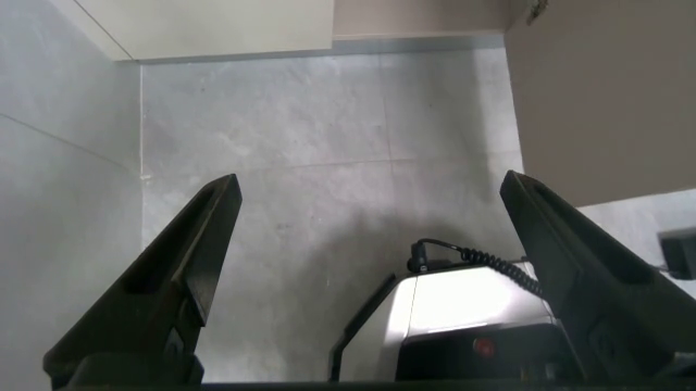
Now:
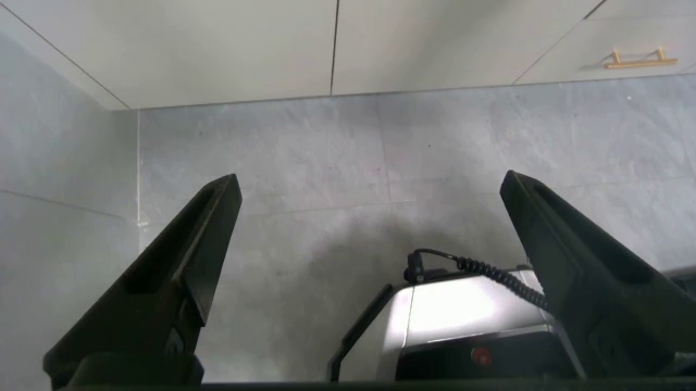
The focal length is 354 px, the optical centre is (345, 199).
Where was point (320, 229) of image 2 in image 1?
[320, 185]
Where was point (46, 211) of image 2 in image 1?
[51, 147]
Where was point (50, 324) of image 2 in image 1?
[56, 256]
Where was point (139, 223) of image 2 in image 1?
[142, 176]
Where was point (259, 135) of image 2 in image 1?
[261, 91]
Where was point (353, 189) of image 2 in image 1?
[354, 146]
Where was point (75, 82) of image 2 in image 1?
[78, 24]
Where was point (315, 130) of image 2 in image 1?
[317, 88]
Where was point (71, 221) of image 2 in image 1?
[75, 161]
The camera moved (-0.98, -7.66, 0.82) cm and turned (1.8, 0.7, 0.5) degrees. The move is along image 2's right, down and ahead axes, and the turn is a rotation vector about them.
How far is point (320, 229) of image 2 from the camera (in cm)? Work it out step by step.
In image 1: (320, 185)
Lens distortion: small
Without the rotation = (320, 185) rotated by (-1.8, -0.7, -0.5) degrees = (316, 196)
Parallax in y = 196 - 229 = -33 px
Pixels from centre = 196 - 199 = -3 px
Depth = (focal length × move down - pixels from centre × move ahead) / parallax = (354 × (-7.66) - (-3) × 0.82) / (-33) = (-2711.64 - (-2.46)) / (-33) = -2709.18 / (-33) = 82.1 cm
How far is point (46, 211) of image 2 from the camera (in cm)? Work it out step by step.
In image 1: (51, 147)
Lens distortion: small
Without the rotation = (51, 147) rotated by (-1.8, -0.7, -0.5) degrees = (44, 160)
Parallax in y = 160 - 211 = -51 px
Pixels from centre = 160 - 199 = -39 px
Depth = (focal length × move down - pixels from centre × move ahead) / parallax = (354 × (-7.66) - (-39) × 0.82) / (-51) = (-2711.64 - (-31.98)) / (-51) = -2679.66 / (-51) = 52.5 cm
